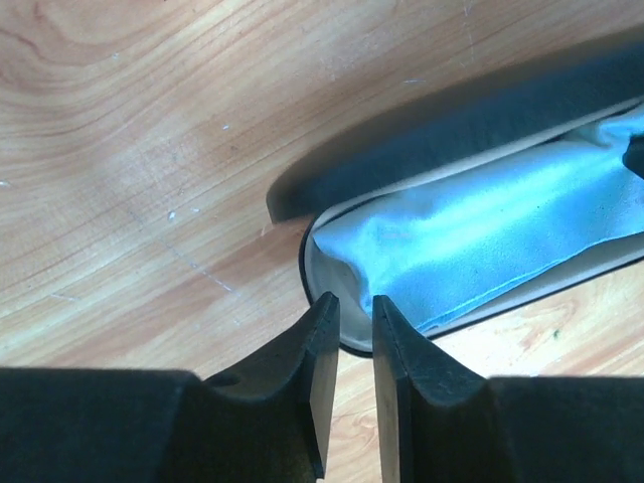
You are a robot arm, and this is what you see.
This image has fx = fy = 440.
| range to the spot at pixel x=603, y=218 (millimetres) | 157 |
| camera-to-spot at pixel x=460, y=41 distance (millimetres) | 147 |
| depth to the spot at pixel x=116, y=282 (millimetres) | 158 |
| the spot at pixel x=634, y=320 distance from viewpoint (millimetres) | 212 |
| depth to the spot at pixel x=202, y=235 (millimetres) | 157 |
